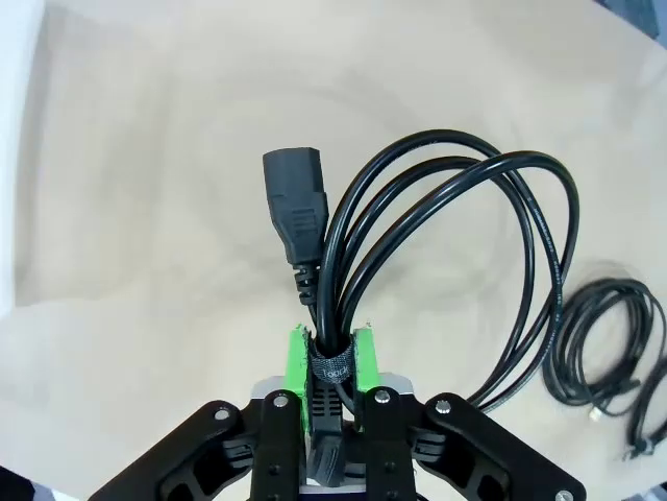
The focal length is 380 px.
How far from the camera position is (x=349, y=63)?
23.9 cm

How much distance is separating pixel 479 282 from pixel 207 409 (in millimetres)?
232

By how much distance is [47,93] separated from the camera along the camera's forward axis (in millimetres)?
225

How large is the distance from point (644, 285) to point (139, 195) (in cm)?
43.7

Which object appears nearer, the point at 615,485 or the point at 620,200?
the point at 620,200

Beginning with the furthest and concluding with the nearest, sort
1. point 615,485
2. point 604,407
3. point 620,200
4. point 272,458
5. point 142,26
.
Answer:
point 615,485, point 604,407, point 620,200, point 142,26, point 272,458

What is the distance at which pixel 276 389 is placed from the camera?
114 mm

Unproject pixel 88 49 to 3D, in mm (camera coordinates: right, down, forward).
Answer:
(-193, -164, 222)

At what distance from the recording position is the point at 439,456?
0.316 ft

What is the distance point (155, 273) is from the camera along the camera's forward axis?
261 millimetres

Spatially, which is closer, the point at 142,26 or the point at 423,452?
the point at 423,452

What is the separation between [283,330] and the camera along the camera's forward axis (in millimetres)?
274

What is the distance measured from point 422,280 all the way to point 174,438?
0.22 m

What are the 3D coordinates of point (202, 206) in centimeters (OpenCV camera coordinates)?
(-9.1, -3.6, 25.3)

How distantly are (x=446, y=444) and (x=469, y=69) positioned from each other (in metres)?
0.25

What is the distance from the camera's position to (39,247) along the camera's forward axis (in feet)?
0.82

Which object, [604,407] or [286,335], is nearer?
[286,335]

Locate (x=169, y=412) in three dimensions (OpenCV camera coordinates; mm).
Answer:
(-139, 132, 284)

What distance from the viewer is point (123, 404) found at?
0.28 m

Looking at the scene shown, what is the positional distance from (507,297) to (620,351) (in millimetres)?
171

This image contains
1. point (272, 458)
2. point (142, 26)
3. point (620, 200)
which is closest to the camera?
point (272, 458)

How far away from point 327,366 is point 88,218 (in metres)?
0.23

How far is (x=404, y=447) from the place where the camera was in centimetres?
8.5
